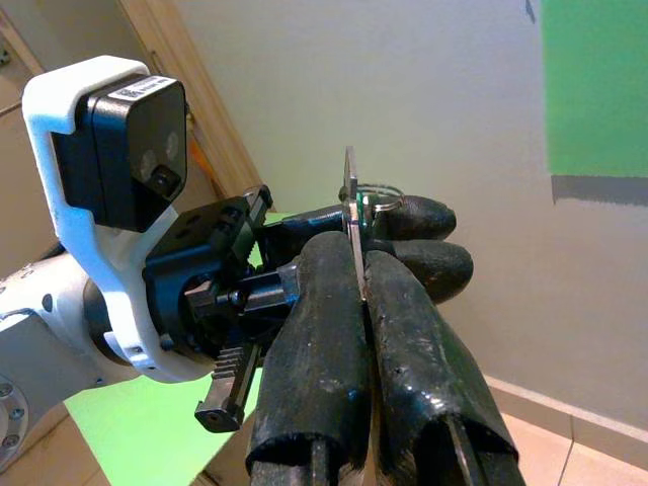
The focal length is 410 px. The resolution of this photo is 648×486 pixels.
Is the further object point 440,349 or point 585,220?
point 585,220

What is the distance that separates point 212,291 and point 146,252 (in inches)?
1.30

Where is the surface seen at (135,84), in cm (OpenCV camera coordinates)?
(-5.9, -4.7, 12.6)

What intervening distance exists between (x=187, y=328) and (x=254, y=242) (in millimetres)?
41

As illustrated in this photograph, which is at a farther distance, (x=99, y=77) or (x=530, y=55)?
(x=530, y=55)

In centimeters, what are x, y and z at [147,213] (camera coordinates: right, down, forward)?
(-5.6, -0.8, 12.8)

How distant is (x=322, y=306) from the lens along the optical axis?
68 mm

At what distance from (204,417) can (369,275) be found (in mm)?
79

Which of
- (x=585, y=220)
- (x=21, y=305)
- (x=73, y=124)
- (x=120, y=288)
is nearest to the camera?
(x=73, y=124)

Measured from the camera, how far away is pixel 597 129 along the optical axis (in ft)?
1.527

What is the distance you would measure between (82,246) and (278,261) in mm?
72

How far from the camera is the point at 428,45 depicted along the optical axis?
1.807 ft

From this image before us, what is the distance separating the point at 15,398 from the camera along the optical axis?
165 mm

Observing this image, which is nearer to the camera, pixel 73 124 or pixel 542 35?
pixel 73 124

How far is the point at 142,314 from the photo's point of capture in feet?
0.455

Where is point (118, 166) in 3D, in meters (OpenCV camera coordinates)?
(-0.059, -0.020, 0.116)

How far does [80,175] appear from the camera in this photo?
0.117 metres

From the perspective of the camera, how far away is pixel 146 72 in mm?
138

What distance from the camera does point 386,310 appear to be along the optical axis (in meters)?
0.069

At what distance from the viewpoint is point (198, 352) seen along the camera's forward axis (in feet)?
0.468

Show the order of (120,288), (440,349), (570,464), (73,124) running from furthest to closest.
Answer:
(570,464)
(120,288)
(73,124)
(440,349)

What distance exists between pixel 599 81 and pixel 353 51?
13.63 inches

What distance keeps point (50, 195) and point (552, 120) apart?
1.753ft
